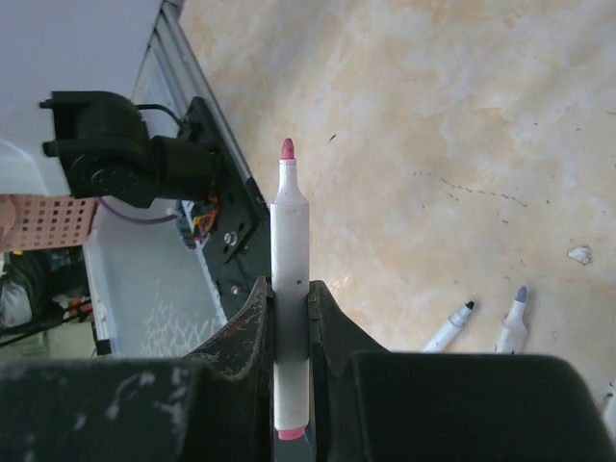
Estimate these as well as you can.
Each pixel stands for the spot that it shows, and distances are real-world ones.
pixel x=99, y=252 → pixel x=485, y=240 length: 77.4 centimetres
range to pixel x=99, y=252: 77.0 centimetres
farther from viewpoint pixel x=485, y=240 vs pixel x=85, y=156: pixel x=85, y=156
